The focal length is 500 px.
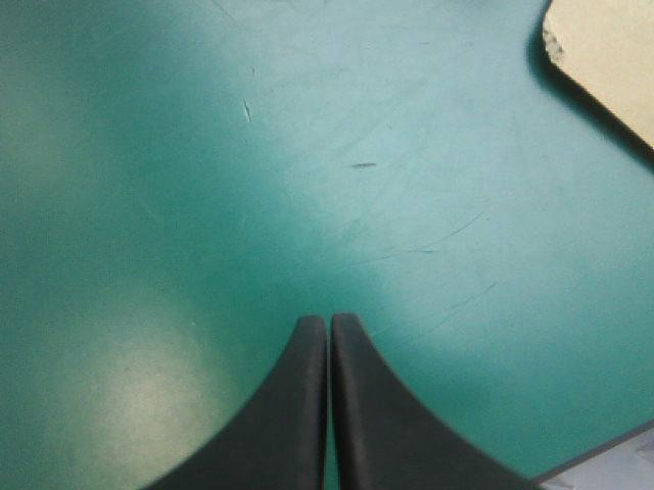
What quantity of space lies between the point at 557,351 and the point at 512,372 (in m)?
0.02

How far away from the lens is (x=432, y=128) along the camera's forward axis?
19.6 centimetres

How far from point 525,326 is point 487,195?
5.0cm

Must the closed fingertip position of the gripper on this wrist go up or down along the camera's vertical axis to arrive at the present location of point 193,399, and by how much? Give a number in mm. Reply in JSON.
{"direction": "down", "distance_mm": 36}

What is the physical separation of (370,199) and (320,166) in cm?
2.3

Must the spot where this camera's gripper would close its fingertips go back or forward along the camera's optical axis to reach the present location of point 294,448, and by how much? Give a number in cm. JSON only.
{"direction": "back", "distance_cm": 5.3}

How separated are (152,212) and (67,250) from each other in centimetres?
3.6

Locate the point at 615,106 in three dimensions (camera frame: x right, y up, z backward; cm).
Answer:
(10.8, 4.2, -18.9)

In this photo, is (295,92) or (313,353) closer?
(313,353)

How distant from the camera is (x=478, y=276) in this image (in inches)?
7.40

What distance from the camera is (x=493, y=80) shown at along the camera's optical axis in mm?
197

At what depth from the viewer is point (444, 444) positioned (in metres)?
0.07

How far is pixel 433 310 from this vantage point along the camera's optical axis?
18.7 centimetres

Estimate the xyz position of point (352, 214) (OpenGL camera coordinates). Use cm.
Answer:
(1.1, 0.2, -19.4)

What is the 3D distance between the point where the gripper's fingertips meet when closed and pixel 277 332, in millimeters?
73

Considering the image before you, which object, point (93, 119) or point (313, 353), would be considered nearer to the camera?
point (313, 353)

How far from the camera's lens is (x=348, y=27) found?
204 mm

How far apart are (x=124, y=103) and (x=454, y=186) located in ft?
0.44

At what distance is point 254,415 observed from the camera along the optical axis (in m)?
0.08

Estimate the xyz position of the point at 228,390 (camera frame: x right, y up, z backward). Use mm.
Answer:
(-35, -64, -188)

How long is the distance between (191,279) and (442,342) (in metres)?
0.10

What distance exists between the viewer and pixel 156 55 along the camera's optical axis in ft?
0.68

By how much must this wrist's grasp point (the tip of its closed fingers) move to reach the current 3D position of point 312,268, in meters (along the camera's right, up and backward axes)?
(-0.006, 0.013, -0.072)

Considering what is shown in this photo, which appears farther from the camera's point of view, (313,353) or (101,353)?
(101,353)

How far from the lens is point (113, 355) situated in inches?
7.60
